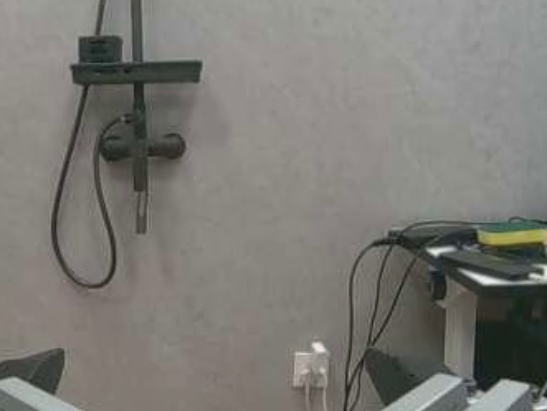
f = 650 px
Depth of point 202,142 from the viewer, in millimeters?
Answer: Approx. 1508mm.
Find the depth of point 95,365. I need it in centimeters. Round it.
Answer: Approx. 155cm.
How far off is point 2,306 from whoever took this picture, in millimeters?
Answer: Approx. 1499mm.
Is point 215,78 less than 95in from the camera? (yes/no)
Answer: Yes.
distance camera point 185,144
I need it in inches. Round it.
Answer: Approx. 59in.
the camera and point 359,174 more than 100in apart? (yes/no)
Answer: No.
